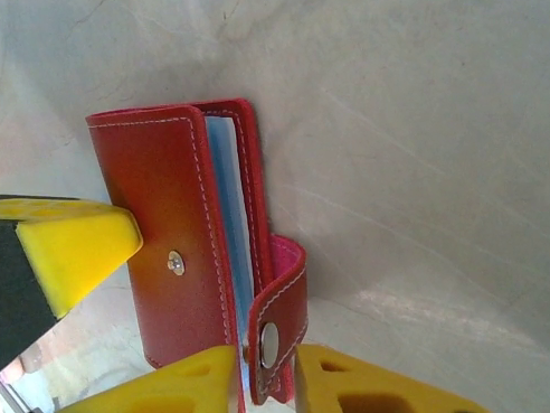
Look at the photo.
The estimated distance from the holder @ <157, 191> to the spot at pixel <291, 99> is 5.5cm.
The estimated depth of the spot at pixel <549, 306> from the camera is 8.7cm.
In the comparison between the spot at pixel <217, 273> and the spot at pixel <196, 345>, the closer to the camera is the spot at pixel <217, 273>.
